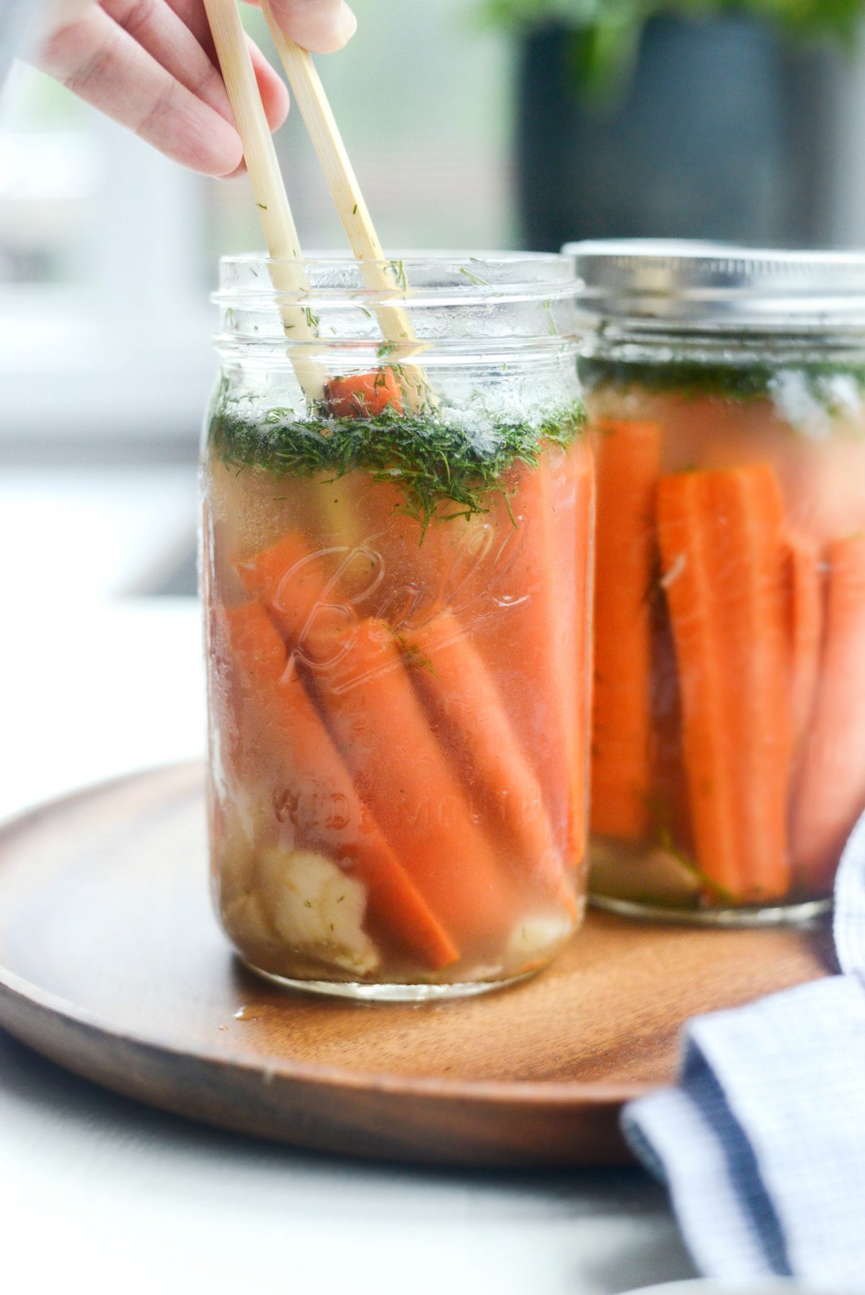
**Question:** Please estimate the real-world length of the carrot stick at pixel 732,670, taking its longest visible dimension. Roughly is fine.
**Answer:** 0.11 metres.

**Question:** Please estimate the real-world length of the jar rim at pixel 404,276, taking its longest visible dimension. Roughly is fine.
**Answer:** 0.08 metres.

**Question:** open gripper how much for the carrot stick at pixel 732,670? Roughly is fine.
**Answer:** 0.03 metres.

